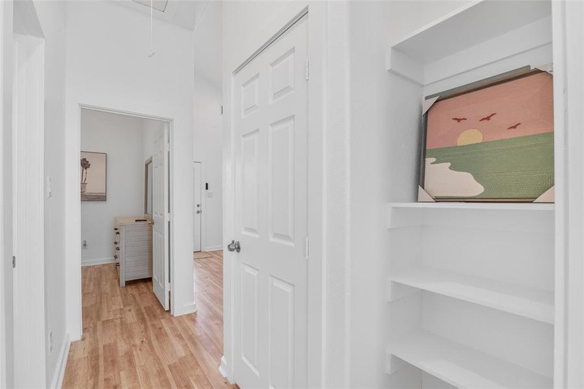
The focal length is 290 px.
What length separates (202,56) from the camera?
4668 mm

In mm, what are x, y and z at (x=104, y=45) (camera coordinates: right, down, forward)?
(-1710, -1358, 2646)

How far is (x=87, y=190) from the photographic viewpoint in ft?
16.0

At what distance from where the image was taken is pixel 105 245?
5.00 metres

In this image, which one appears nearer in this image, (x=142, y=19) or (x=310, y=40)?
(x=310, y=40)

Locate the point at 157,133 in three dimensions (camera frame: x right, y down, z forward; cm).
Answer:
(-155, -70, 336)

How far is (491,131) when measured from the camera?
984mm

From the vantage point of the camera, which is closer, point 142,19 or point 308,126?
point 308,126

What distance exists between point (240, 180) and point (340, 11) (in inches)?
40.4

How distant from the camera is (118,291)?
3602 mm

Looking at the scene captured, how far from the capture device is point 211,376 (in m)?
1.94

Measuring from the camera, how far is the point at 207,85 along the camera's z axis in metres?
5.85

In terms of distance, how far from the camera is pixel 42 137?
1.58 m

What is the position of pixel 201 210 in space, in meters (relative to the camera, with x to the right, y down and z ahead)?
(-1.87, 0.33, 6.02)

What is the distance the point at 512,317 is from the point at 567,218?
0.54 metres

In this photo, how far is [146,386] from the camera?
1.85 meters

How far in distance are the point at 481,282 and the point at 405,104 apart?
29.3 inches

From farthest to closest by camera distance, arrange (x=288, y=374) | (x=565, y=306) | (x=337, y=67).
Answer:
(x=288, y=374) → (x=337, y=67) → (x=565, y=306)

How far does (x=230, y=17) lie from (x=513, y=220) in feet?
6.36

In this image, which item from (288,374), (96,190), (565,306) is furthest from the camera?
(96,190)

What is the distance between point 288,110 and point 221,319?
2.30 m

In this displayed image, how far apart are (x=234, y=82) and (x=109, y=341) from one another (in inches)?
91.1

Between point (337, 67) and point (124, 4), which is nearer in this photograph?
point (337, 67)
